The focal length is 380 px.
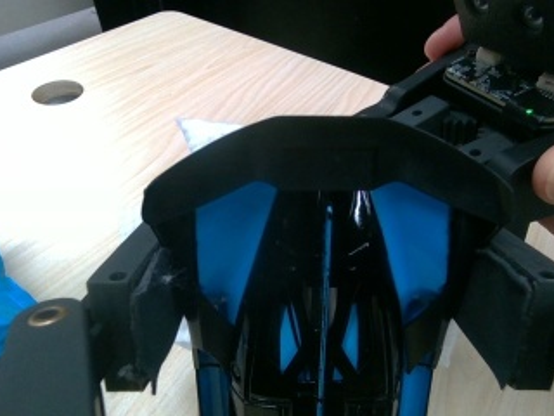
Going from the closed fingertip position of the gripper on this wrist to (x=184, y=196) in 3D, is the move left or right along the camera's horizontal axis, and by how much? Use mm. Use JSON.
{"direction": "left", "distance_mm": 26}

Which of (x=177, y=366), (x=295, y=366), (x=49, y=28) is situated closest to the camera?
(x=295, y=366)

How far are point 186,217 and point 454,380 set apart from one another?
0.215m

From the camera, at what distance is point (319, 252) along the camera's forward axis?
0.073 m

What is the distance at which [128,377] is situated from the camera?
6.9 centimetres

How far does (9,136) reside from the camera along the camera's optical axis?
33.8 centimetres

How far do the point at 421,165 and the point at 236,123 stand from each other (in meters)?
0.330

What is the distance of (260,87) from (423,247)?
383 mm

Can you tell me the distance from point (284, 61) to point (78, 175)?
287 millimetres

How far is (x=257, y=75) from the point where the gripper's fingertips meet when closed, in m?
0.373

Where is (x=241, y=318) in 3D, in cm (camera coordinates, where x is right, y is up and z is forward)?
(-0.8, -2.3, 8.0)

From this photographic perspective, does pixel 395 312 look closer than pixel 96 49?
Yes

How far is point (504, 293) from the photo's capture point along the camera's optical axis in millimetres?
67

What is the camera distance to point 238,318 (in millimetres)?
80

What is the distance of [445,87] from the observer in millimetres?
142

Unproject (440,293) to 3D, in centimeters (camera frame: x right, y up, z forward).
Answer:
(3.4, -1.8, 7.7)

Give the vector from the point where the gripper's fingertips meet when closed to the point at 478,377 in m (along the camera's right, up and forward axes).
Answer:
(0.110, -0.093, 0.108)

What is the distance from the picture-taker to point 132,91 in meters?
0.403

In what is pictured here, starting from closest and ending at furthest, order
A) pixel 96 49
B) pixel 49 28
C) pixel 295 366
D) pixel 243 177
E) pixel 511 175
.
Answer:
pixel 243 177 < pixel 295 366 < pixel 511 175 < pixel 96 49 < pixel 49 28

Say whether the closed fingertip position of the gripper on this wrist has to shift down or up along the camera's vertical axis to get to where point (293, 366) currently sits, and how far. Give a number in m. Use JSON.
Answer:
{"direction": "down", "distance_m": 0.027}

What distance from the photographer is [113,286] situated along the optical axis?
0.210 ft

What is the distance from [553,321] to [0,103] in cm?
46.1

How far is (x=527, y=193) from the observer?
11.0cm

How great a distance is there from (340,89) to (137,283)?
41.3 centimetres

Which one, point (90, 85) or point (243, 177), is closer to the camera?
point (243, 177)

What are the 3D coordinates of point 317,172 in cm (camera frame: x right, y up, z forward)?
(0.7, 0.6, 6.1)

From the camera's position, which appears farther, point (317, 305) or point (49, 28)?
point (49, 28)
